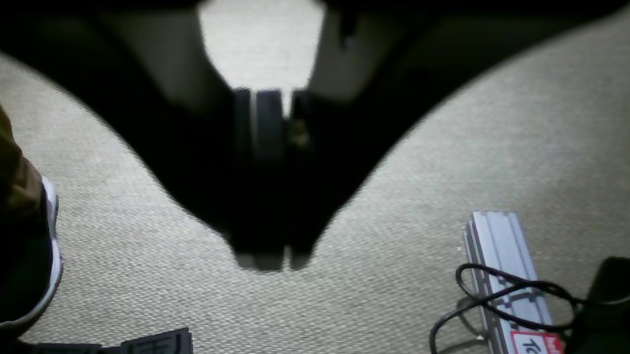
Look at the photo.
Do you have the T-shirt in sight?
no
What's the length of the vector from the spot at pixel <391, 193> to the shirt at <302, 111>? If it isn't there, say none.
none
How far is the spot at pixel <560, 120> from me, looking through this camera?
918 mm
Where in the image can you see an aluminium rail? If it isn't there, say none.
<521, 331>
